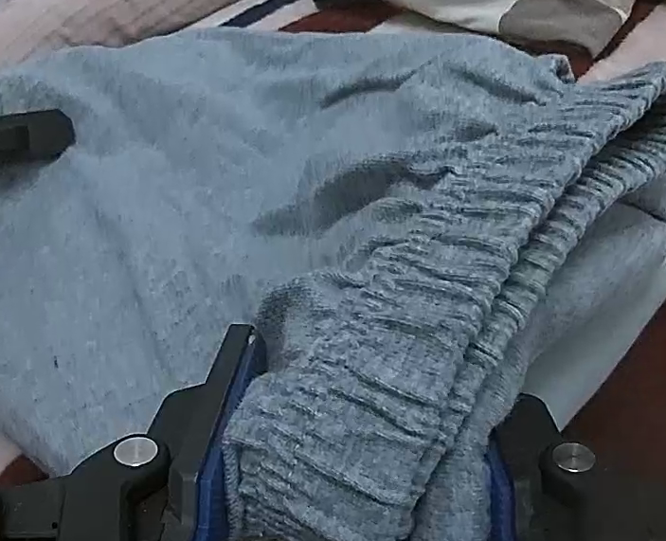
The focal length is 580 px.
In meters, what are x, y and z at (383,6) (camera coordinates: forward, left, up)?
(0.372, -0.034, 0.181)

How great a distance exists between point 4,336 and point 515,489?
0.14 metres

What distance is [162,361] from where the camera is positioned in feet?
0.46

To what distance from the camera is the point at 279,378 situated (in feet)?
0.31

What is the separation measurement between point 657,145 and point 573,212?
1.33 inches

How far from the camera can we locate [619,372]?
0.17 meters

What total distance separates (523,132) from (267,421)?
0.07 metres

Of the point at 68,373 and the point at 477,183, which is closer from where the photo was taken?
the point at 477,183

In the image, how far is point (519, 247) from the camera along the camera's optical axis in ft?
0.32

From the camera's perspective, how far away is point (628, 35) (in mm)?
282

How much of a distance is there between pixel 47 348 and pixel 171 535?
0.323ft

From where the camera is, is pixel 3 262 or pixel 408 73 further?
pixel 3 262

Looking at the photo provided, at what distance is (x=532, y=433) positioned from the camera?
0.09 meters

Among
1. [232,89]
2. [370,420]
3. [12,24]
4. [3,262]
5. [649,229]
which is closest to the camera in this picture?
[370,420]

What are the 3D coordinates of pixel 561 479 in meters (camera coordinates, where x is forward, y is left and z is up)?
(0.075, -0.032, -0.030)

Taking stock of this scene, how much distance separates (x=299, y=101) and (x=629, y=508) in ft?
0.48

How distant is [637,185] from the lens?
0.11 metres

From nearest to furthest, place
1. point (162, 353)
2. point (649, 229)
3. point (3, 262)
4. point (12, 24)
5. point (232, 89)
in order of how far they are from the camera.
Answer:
point (649, 229) < point (162, 353) < point (3, 262) < point (232, 89) < point (12, 24)

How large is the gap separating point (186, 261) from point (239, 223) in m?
0.02

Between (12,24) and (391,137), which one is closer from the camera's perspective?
(391,137)

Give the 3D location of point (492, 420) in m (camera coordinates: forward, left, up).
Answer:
(0.090, -0.025, -0.025)

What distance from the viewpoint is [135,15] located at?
433mm

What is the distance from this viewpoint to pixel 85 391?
0.14 m
